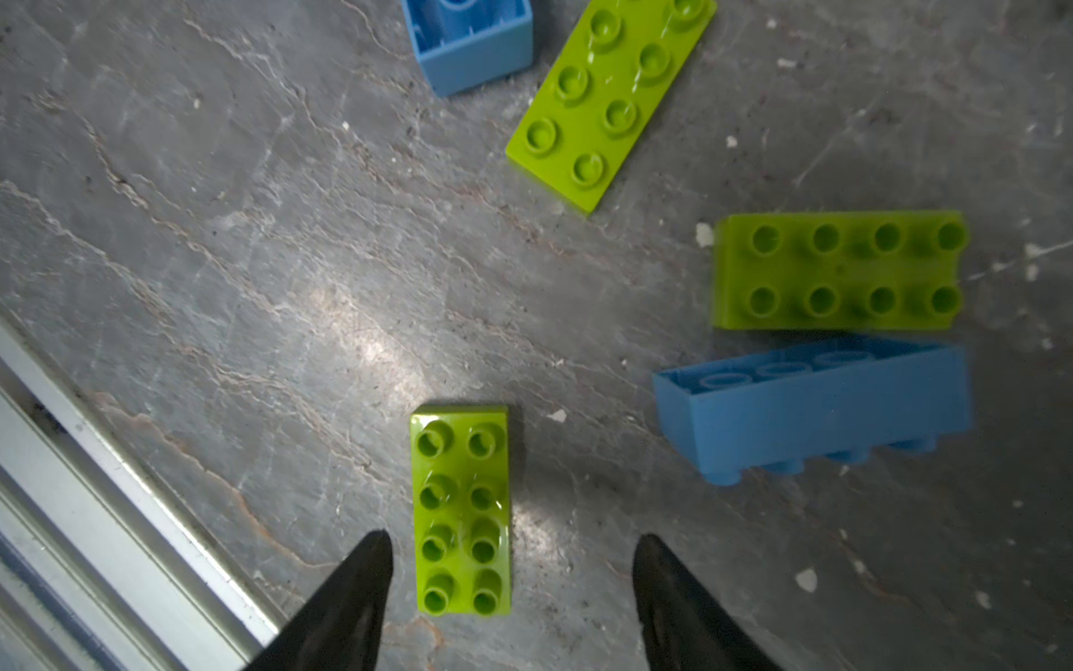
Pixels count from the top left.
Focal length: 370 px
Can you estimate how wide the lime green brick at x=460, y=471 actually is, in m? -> about 0.031 metres
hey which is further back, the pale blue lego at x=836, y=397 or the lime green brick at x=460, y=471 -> the lime green brick
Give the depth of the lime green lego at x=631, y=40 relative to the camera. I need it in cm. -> about 10.6 centimetres
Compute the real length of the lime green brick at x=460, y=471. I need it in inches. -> about 2.5 inches
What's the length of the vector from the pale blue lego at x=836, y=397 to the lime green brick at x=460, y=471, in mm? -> about 104 millimetres
